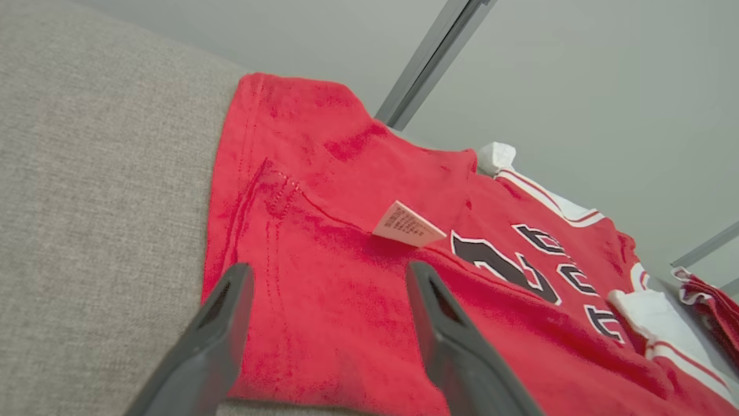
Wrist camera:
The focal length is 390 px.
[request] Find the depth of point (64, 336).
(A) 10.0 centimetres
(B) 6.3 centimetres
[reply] A
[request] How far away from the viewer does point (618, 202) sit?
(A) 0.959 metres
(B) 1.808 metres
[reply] A
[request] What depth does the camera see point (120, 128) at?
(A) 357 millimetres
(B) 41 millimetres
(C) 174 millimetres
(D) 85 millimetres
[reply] C
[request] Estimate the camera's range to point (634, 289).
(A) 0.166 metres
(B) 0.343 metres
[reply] B
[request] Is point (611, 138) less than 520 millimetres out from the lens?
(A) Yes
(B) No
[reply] B
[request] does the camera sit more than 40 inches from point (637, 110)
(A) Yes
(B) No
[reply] B
